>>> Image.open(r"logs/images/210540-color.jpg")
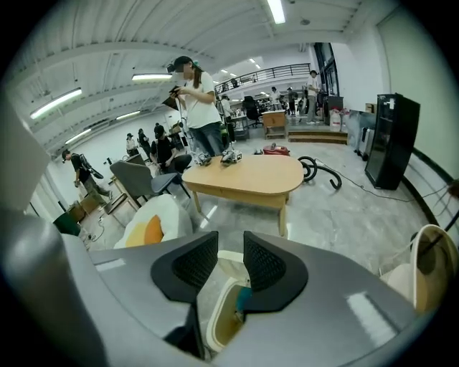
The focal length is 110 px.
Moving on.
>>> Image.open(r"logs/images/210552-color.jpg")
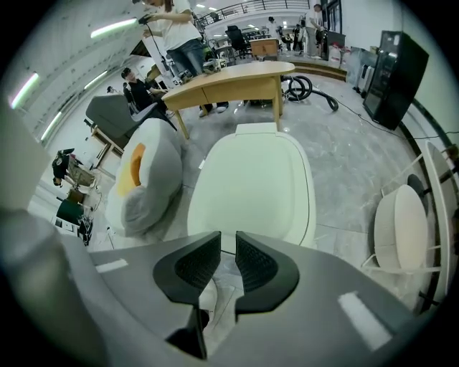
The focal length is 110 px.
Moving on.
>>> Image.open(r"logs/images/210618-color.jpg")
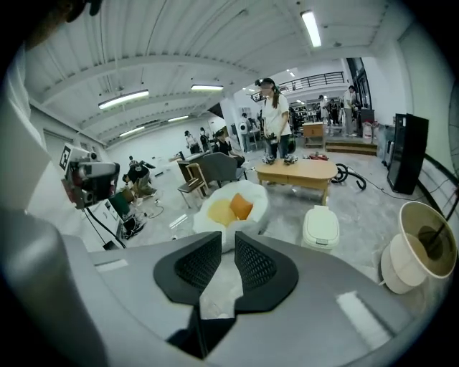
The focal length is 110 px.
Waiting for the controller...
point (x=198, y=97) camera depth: 12.4 feet
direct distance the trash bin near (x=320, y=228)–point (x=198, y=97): 17.5 feet
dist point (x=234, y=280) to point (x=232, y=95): 18.2 feet
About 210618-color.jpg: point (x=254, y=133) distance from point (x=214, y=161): 11.5 feet
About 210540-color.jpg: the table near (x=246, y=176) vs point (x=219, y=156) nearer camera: the table near (x=246, y=176)
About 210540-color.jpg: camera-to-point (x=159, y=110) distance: 15.0 feet
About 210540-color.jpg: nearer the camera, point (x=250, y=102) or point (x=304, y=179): point (x=304, y=179)
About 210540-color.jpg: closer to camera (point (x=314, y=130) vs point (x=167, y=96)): point (x=314, y=130)
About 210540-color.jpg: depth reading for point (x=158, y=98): 11.9 feet
